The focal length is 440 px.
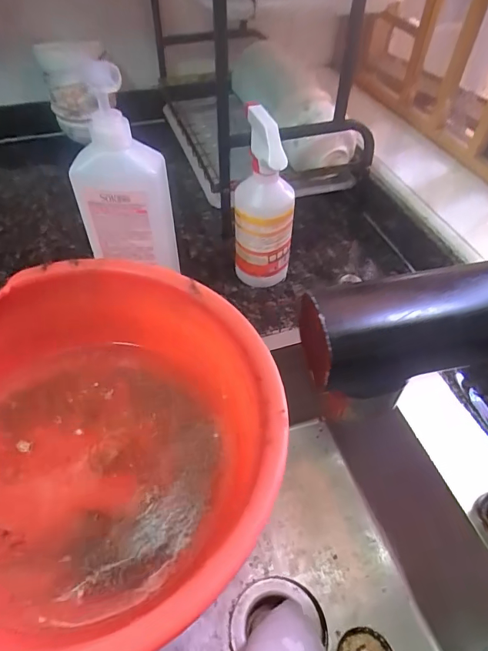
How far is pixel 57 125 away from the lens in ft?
2.40

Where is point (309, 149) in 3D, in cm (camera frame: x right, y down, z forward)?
(9.3, -25.2, 62.3)

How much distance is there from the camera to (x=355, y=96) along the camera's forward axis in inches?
31.75

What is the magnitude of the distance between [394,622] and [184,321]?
0.43 m

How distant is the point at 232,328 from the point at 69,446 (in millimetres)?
191

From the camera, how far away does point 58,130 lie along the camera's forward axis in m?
0.74

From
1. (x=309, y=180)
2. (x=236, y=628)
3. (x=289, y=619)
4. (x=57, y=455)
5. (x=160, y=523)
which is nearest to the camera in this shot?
(x=160, y=523)

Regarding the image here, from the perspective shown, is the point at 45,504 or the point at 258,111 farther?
the point at 258,111

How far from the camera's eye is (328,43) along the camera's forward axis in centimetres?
83.2

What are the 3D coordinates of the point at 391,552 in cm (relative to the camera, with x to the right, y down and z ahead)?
(18.9, 29.1, 55.8)

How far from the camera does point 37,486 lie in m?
0.39

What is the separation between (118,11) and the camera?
52.8 cm

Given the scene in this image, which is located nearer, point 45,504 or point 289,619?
point 45,504

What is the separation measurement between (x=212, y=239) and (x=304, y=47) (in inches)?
18.65

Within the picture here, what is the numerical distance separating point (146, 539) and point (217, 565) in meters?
0.11

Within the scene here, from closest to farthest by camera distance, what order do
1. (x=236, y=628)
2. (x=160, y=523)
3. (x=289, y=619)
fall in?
1. (x=160, y=523)
2. (x=289, y=619)
3. (x=236, y=628)

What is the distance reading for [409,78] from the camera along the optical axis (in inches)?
31.00

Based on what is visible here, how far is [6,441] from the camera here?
422mm

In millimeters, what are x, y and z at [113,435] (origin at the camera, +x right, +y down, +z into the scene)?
(-126, 106, 420)

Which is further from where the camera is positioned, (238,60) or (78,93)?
(238,60)

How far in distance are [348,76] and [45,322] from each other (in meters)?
0.47

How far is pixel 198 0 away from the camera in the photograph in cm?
61.3

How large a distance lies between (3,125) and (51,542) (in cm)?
71.5
